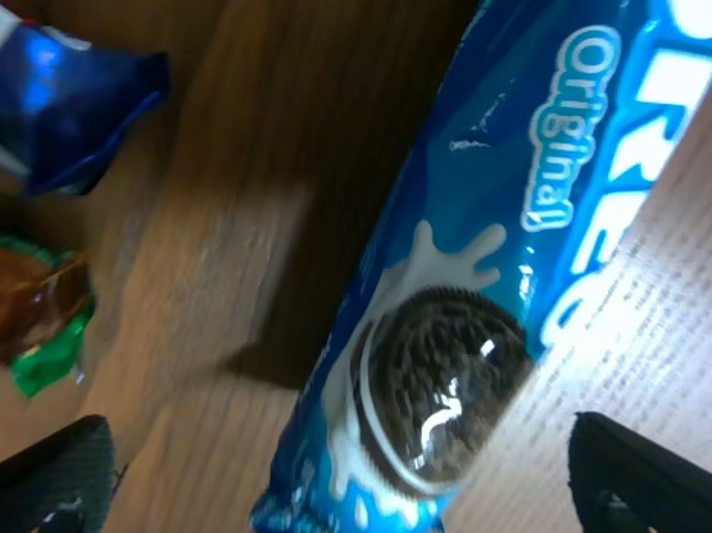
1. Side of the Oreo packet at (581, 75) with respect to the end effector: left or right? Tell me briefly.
Hmm, right.
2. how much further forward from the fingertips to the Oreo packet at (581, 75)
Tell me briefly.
About 1.5 centimeters, forward only.
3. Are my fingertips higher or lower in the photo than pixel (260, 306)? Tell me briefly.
In the photo, the fingertips appear lower than pixel (260, 306).
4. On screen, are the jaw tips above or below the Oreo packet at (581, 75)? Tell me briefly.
The jaw tips appear below the Oreo packet at (581, 75) in the 2D image.
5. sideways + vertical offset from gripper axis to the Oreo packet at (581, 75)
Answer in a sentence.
Move 4.0 centimeters to the right and 6.7 centimeters up.
